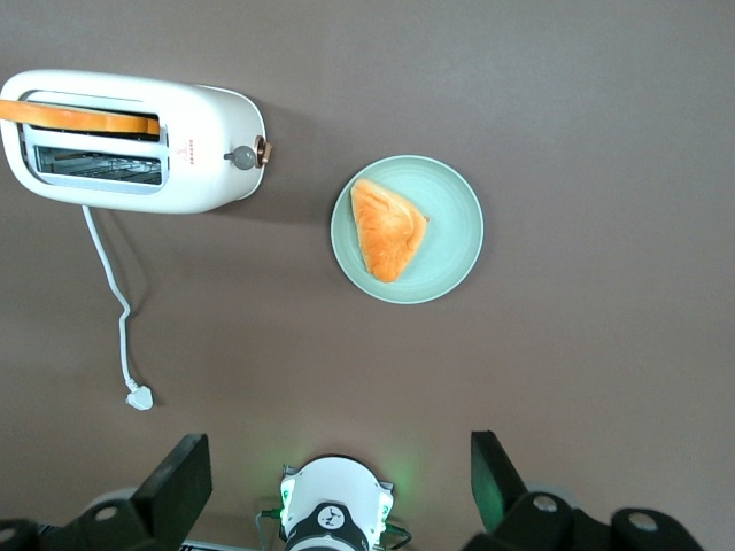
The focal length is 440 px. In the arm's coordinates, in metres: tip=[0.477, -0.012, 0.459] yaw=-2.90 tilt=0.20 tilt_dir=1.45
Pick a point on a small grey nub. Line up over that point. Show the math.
Small grey nub: pixel (242, 157)
Spot straight below the gripper: (388, 215)
Gap right in the image ~ -0.144 m
Gap up in the image ~ 0.078 m
Image right, in the arm's axes = (cos(yaw), sin(yaw)) = (cos(-2.90), sin(-2.90)) = (-0.971, -0.239)
Image up, in the arm's axes = (-sin(yaw), cos(yaw)) = (0.239, -0.971)
Move = gap right * image right + gap up * image up = -0.144 * (-0.971, -0.239) + 0.078 * (0.239, -0.971) = (0.158, -0.041) m
Goal = tip + move = (0.477, -0.012) + (0.158, -0.041) = (0.635, -0.053) m
Distance to move = sqrt(0.158**2 + (-0.041)**2) = 0.163 m
Lined up already (within 0.02 m)? 0.163 >= 0.02, so no
